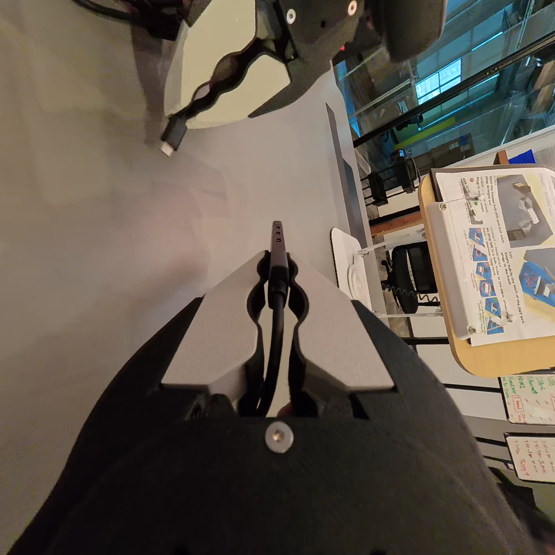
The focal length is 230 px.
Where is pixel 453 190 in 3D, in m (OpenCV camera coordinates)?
(0.290, -0.145, 0.385)

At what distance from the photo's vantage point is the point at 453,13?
399.6 cm

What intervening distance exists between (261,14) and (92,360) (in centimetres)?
23.6

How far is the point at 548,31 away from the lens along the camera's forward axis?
2.82 meters

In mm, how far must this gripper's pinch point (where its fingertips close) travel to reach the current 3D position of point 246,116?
120

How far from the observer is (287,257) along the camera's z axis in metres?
0.12

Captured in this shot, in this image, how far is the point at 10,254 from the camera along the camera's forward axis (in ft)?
0.39

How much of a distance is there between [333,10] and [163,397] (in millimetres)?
230

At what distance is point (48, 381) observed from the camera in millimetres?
119

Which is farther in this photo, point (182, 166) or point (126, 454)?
point (182, 166)

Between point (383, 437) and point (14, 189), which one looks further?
point (14, 189)

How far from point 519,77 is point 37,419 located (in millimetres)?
6178

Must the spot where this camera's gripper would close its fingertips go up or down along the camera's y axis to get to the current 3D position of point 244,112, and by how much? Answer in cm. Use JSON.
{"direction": "up", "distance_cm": 11.4}

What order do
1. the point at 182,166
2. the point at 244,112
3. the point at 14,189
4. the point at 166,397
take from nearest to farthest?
the point at 166,397
the point at 14,189
the point at 244,112
the point at 182,166

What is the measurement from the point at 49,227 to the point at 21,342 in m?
0.06

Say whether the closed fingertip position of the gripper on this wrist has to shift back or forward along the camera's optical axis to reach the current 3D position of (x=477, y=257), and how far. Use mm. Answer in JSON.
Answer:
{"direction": "forward", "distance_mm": 218}

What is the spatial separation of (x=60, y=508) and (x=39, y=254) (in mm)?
133

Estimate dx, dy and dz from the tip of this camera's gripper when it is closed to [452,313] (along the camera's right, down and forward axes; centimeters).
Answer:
(26.5, 7.0, 20.1)

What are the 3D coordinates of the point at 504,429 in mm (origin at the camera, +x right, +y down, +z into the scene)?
(3454, 2308, 3537)

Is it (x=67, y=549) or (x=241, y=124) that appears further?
(x=241, y=124)

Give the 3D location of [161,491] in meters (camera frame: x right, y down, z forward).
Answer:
(-0.021, 0.039, 0.042)

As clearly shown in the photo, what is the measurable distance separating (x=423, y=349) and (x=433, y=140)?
4.07m

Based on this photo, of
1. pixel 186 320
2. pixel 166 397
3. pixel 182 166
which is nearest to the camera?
pixel 166 397

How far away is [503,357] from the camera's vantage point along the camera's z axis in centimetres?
35.6

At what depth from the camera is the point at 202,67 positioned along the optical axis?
0.499ft

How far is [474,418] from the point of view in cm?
389.6

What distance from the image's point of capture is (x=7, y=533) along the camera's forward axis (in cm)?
10.1
